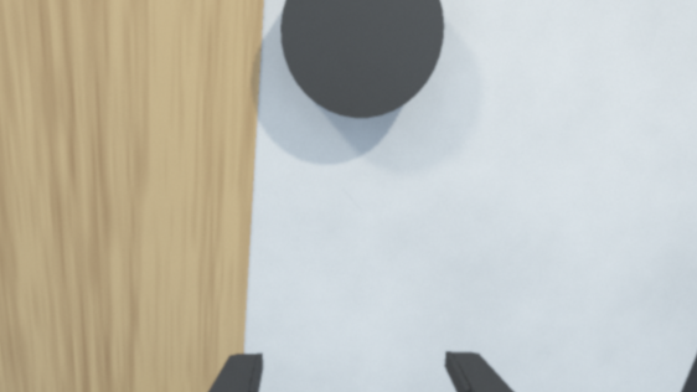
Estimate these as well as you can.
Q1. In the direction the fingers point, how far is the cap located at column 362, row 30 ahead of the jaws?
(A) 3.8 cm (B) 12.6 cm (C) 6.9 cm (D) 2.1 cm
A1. (C)

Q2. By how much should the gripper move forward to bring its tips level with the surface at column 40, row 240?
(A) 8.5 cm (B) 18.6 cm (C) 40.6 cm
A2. (A)

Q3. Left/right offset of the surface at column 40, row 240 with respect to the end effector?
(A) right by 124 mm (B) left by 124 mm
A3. (B)

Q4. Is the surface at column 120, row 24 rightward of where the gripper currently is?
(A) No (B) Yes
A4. (A)

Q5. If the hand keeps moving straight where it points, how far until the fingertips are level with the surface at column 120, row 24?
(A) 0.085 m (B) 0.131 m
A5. (A)

